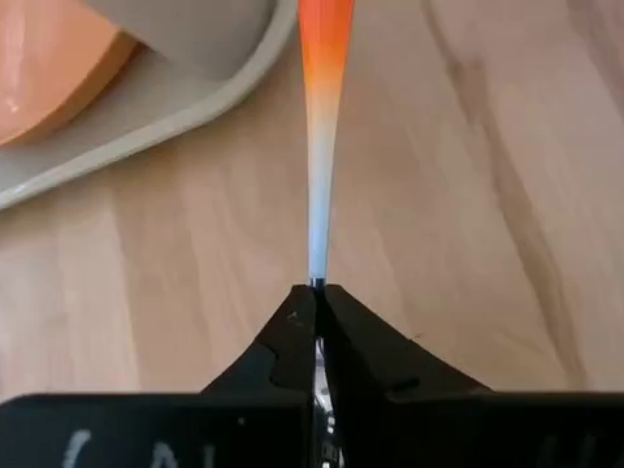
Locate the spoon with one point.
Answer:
(316, 155)

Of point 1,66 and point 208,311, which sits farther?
point 1,66

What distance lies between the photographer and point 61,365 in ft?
0.757

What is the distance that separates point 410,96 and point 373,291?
0.086m

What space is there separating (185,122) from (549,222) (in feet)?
0.535

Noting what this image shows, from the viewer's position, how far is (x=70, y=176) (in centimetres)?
22.1

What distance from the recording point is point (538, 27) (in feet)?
0.573

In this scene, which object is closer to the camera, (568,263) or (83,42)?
(568,263)

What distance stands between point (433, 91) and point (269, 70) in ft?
0.267

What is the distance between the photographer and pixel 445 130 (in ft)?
0.593

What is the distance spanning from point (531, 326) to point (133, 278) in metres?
0.189

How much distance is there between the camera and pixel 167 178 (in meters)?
0.225

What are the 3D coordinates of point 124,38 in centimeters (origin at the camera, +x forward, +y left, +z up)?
(21.4, 9.9, 10.3)

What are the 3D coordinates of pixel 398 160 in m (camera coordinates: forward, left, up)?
(0.185, -0.037, 0.032)

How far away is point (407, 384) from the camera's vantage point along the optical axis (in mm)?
62

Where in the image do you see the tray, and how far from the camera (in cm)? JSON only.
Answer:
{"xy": [16, 169], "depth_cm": 26.1}

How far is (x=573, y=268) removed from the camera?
0.159 meters

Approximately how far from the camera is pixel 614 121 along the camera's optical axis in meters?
0.162

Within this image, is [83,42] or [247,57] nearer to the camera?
[247,57]
